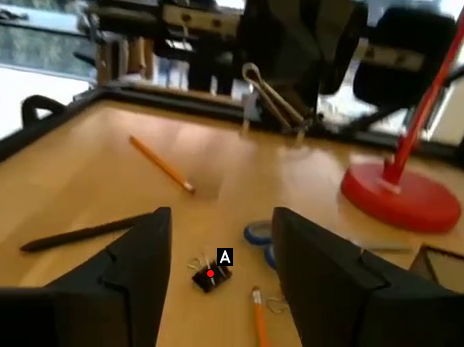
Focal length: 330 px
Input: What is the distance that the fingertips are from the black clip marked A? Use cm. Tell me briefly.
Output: Looks like 20.2 centimetres.
